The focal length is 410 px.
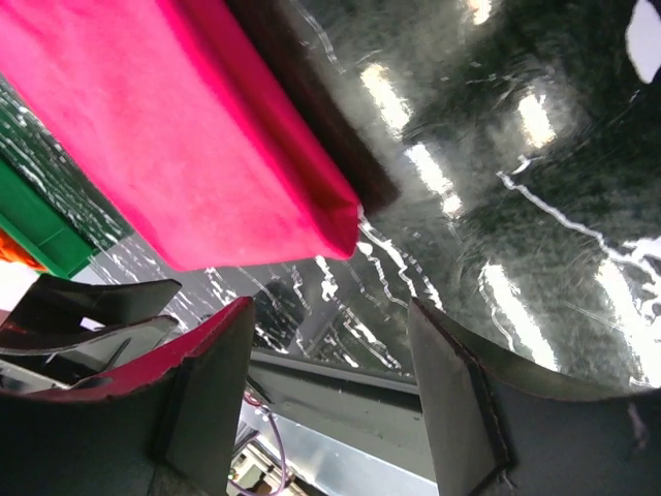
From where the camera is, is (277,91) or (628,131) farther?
(277,91)

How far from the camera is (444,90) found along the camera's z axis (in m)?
0.115

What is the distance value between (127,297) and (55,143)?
153 millimetres

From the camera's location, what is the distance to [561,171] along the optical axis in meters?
0.110

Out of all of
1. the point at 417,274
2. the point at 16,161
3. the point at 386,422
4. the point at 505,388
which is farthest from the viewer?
the point at 16,161

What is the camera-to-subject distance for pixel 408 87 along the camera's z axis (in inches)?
4.74

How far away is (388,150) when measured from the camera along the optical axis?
0.142 meters

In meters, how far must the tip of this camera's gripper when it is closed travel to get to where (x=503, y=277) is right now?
0.065

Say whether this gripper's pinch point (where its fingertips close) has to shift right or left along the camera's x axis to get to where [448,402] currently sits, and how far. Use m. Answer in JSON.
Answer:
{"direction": "right", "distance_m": 0.030}

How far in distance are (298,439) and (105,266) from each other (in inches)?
16.19

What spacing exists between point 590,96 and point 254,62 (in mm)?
104

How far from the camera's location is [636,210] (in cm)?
10.5

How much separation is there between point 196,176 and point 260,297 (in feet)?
0.448

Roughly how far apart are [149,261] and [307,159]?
35.8 cm

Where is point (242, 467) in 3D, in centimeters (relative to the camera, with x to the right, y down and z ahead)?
(-35.2, 81.8, 152.7)

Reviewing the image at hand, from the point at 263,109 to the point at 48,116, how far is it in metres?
0.214

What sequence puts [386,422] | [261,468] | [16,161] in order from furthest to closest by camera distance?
[261,468] > [16,161] > [386,422]

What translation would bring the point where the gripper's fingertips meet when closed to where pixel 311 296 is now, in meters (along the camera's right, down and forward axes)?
(-0.013, 0.009, 0.110)

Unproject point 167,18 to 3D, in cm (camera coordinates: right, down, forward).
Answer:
(-5.4, -7.6, 12.9)

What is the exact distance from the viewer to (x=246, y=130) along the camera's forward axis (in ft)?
0.470

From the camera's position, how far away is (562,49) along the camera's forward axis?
91 mm

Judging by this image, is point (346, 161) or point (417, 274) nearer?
point (346, 161)

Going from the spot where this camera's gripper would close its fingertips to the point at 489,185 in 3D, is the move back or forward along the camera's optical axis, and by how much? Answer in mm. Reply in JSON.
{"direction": "back", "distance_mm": 22}

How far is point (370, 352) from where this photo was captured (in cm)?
26.7

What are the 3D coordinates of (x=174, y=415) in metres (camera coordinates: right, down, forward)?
(-0.030, 0.031, 0.076)

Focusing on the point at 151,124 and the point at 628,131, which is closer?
the point at 628,131

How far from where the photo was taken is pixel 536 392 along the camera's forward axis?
64 millimetres
